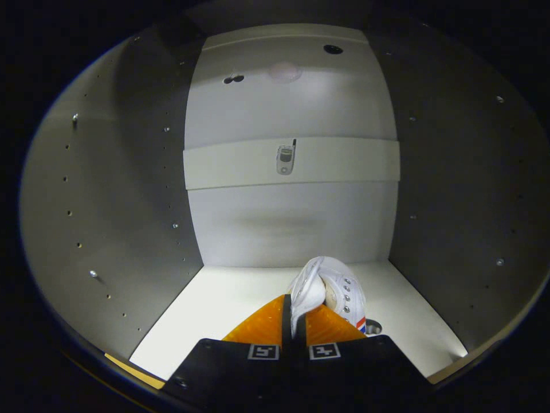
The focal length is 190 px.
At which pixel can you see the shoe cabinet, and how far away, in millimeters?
[290,229], 277 millimeters

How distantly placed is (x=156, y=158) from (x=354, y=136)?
0.900 feet

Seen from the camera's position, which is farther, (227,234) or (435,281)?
(227,234)

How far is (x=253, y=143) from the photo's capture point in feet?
0.83

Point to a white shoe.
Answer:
[331,289]

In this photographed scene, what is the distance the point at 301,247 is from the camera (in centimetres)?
28.1

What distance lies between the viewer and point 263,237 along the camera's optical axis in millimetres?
286

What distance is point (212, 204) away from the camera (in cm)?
28.4

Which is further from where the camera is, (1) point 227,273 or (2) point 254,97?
(1) point 227,273

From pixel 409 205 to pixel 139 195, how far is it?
1.126 ft

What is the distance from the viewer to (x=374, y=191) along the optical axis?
0.803 ft

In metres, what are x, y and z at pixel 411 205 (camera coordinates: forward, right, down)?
(0.205, 0.182, -0.003)

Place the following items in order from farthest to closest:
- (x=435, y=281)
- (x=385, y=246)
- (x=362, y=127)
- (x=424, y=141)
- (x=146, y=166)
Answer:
(x=385, y=246)
(x=362, y=127)
(x=146, y=166)
(x=424, y=141)
(x=435, y=281)

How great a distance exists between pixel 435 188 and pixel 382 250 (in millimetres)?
158

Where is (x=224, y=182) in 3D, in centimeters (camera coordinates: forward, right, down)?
(27.2, -7.5, -4.2)

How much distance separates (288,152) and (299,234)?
13.8 centimetres

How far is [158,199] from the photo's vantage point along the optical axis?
21.5cm

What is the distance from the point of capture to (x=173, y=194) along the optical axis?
24.8 centimetres

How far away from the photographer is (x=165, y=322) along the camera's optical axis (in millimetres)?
155
